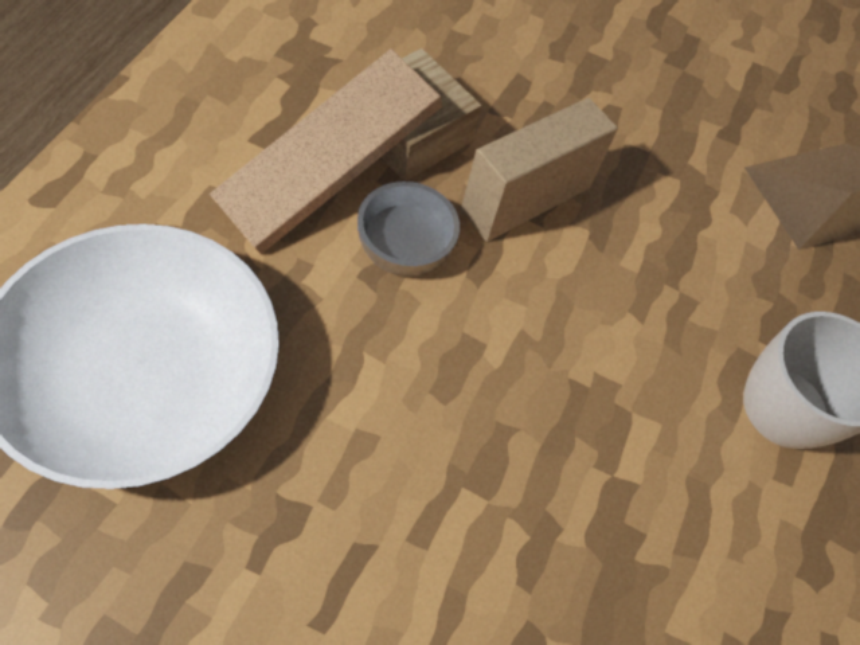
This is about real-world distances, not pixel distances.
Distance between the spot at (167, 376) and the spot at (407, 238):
0.14m
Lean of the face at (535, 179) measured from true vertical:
0 deg
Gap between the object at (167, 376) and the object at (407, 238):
0.06m
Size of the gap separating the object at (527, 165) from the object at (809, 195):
0.11m
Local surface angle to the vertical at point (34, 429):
47 deg
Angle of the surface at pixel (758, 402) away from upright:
9 deg
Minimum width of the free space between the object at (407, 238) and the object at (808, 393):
0.16m
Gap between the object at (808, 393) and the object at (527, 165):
0.13m
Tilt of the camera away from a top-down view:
30 deg
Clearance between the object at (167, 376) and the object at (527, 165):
0.13m
